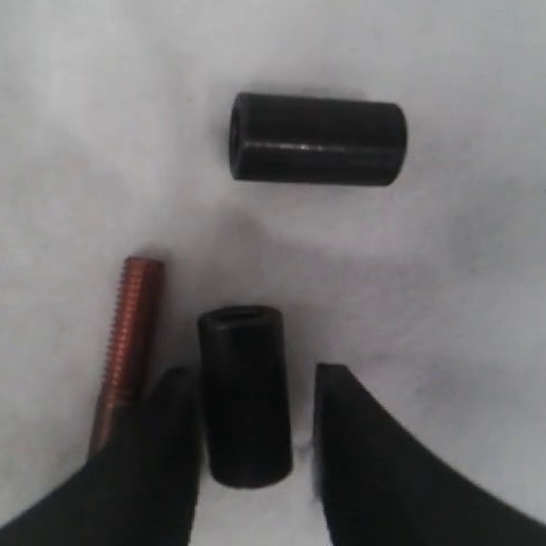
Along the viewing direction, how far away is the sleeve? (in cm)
Roughly 10.8 cm.

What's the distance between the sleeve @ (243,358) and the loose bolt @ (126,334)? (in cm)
Roughly 2.5 cm.

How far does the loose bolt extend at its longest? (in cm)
Roughly 3.4 cm.

